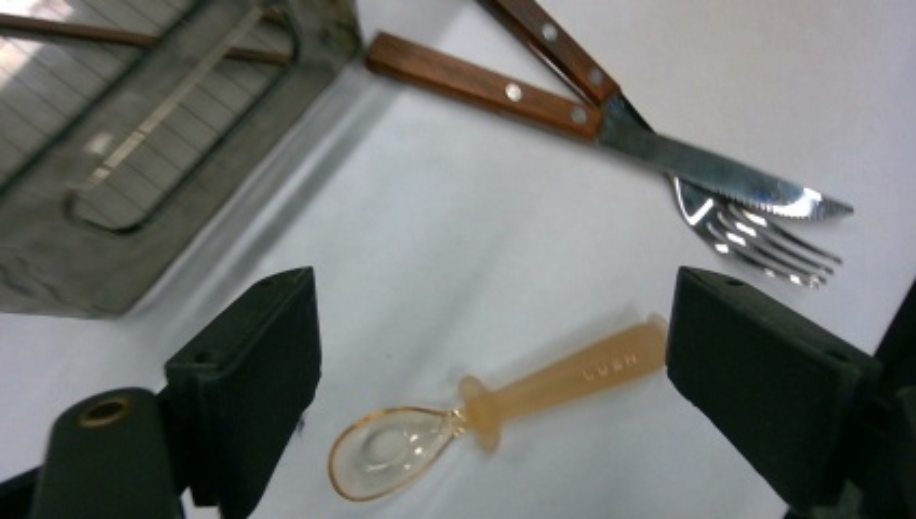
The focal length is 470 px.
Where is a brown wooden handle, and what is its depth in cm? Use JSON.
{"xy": [398, 59], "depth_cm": 18.8}
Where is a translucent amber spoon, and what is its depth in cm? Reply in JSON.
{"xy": [389, 446], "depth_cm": 17.0}
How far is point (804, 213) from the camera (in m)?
0.19
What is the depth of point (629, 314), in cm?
18.4
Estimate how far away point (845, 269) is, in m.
0.19
